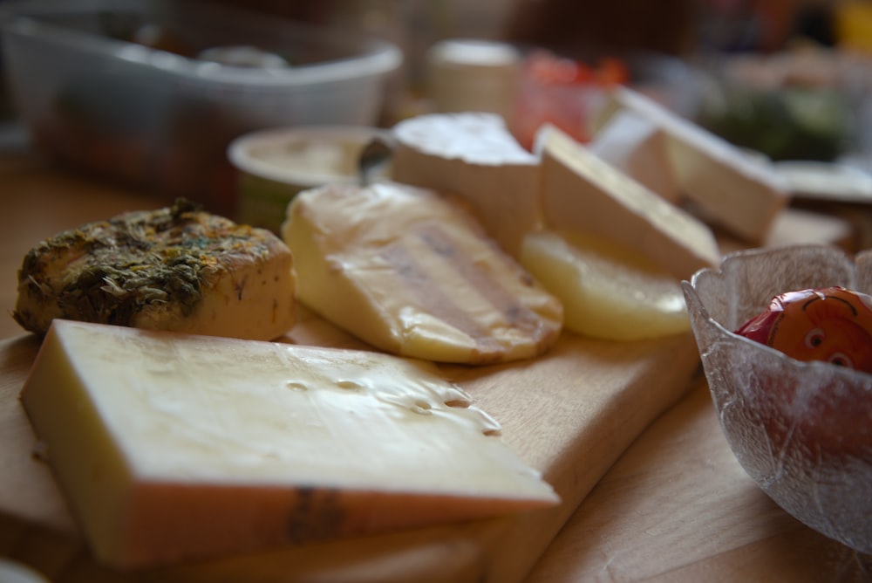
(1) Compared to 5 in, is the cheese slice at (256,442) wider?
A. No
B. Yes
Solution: A
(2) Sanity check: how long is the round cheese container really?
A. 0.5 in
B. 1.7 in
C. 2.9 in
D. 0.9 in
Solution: C
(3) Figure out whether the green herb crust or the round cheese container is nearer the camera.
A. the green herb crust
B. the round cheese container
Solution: A
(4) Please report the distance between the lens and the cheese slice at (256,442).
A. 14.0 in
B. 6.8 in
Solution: A
